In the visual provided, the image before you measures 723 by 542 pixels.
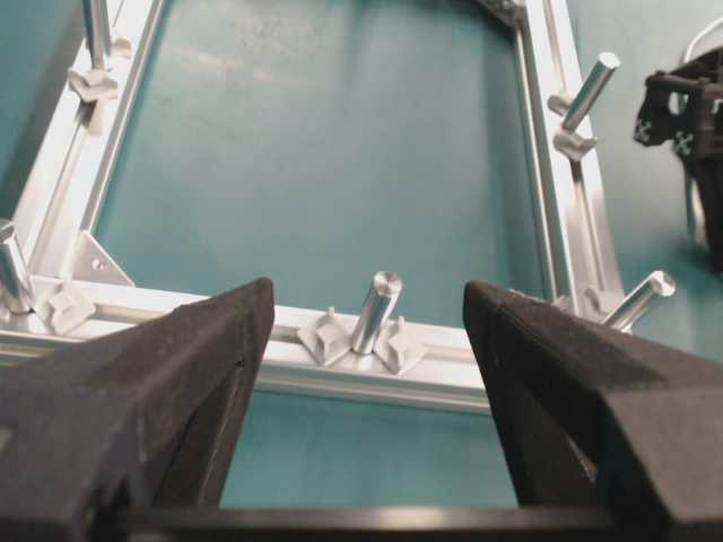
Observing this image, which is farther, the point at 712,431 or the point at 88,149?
the point at 88,149

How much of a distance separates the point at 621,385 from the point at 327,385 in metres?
0.253

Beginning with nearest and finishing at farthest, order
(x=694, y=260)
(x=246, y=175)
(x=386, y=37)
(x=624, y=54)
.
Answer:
(x=246, y=175) < (x=694, y=260) < (x=386, y=37) < (x=624, y=54)

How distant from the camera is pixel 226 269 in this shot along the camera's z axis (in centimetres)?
36.5

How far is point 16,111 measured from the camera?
0.393m

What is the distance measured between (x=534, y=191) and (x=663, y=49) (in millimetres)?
216

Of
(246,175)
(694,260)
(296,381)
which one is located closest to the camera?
(296,381)

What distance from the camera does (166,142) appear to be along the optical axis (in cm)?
40.3

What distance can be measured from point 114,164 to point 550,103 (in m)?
0.260

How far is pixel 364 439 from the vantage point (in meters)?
0.329

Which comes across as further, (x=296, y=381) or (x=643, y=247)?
(x=643, y=247)

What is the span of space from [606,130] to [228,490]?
34.2 cm

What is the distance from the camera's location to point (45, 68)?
0.414 m

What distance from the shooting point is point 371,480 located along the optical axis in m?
0.320

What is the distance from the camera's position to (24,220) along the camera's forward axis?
1.077 feet

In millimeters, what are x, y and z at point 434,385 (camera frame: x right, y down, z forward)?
(39, 54, 324)

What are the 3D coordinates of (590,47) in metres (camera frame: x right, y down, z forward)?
(0.179, -0.162, 0.532)

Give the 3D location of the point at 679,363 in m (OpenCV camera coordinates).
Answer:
(0.041, 0.012, 0.088)

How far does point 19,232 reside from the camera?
0.324 metres

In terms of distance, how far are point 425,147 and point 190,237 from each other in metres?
0.157

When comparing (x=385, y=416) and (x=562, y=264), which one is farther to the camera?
(x=562, y=264)

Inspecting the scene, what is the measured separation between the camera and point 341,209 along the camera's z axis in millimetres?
401

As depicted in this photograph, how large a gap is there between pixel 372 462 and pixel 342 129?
0.205 meters
